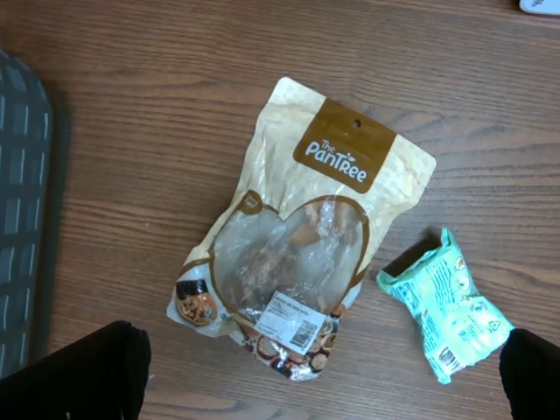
End to end, the tan Pantree snack bag at [336, 174] spans about 0.22 m.
The 3D distance between the teal packet at [466, 327] and the tan Pantree snack bag at [336, 174] comes to 0.16 m.
To fit around the tan Pantree snack bag at [336, 174], the fingers should spread 0.13 m.
